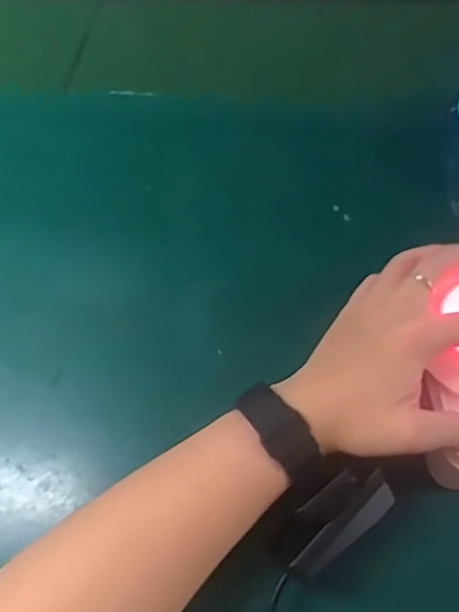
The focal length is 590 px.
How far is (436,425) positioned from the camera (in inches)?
12.05

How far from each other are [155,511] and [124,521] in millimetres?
17

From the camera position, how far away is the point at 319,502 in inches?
12.40

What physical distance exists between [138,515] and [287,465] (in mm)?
85

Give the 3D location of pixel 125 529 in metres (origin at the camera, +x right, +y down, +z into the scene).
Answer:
(-0.054, 0.116, 0.329)

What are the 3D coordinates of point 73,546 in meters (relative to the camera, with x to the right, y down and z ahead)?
(-0.080, 0.123, 0.326)

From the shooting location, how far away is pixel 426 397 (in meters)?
0.34

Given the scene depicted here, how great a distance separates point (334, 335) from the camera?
0.35 m

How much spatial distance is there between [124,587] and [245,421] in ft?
0.33

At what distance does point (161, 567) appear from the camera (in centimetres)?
32.4

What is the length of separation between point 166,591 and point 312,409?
11.8 cm

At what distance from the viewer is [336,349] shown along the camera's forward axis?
0.34 m

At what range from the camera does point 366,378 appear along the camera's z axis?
1.034ft

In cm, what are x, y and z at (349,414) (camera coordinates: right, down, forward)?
(6.4, 5.6, 31.6)

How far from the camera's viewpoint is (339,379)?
0.32m

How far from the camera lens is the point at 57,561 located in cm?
32.2
